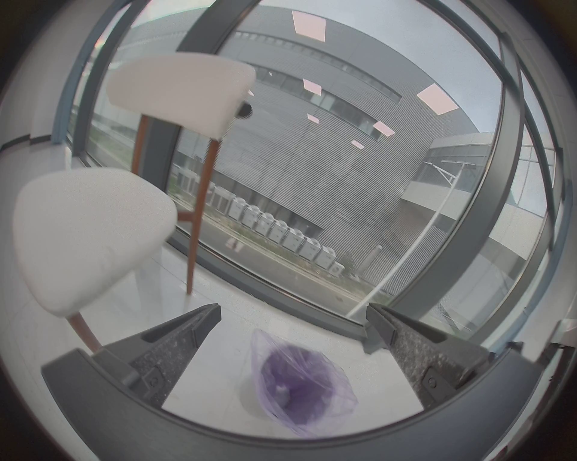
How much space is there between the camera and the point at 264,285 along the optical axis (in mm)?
762

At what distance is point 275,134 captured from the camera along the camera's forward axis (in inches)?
21.69

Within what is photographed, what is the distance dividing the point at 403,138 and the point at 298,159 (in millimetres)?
437

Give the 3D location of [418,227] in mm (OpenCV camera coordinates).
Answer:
(594, -11, 587)

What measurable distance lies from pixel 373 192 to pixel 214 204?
69.8cm

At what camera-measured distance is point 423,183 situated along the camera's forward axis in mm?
516

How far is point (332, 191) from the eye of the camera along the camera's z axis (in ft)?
1.962

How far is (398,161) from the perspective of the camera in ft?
1.669

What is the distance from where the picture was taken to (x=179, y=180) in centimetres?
66.2

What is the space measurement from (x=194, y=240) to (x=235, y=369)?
18.17 inches

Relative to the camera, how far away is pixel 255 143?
1.879 ft

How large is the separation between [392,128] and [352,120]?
0.164 m

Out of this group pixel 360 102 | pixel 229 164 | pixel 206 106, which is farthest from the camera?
pixel 229 164

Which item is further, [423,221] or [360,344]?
[360,344]

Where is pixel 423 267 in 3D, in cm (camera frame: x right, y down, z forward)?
(70.0, 19.2, 63.9)

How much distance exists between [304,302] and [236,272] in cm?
39.2

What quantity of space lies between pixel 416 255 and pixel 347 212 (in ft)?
1.431

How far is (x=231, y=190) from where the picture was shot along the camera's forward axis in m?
0.652

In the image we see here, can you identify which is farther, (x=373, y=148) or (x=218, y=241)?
(x=218, y=241)

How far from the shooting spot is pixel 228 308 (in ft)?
2.006

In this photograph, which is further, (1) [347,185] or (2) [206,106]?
(1) [347,185]

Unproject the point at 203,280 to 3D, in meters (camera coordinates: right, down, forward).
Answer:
(-0.391, 0.235, 0.655)

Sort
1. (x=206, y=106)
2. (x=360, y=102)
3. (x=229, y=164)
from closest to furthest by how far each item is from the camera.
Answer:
(x=206, y=106) < (x=360, y=102) < (x=229, y=164)
